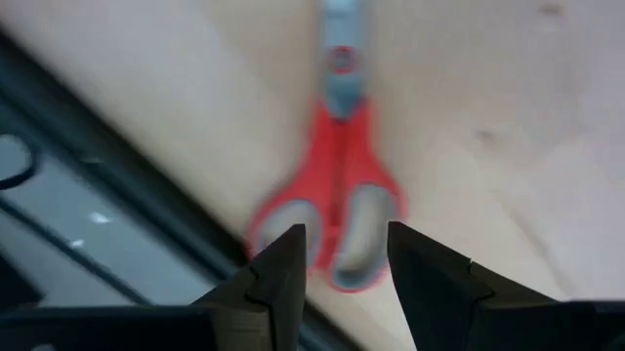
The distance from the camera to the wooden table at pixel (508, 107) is 130 millimetres.
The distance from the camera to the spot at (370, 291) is 175 millimetres.
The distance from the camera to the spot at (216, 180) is 148 millimetres.
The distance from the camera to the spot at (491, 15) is 115 millimetres.
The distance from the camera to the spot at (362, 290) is 173 millimetres.
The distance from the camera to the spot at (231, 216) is 156 millimetres.
